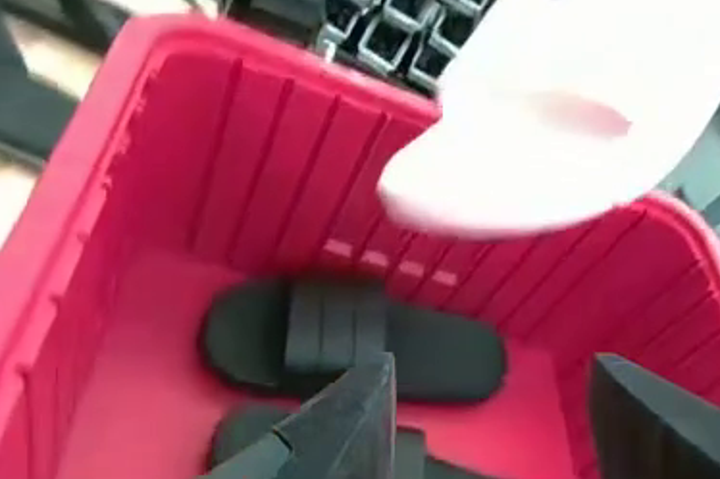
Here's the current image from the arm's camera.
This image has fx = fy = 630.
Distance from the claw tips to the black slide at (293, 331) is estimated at 36.7 centimetres.
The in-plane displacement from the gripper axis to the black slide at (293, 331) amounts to 11.1 centimetres to the left and 14.7 centimetres down.
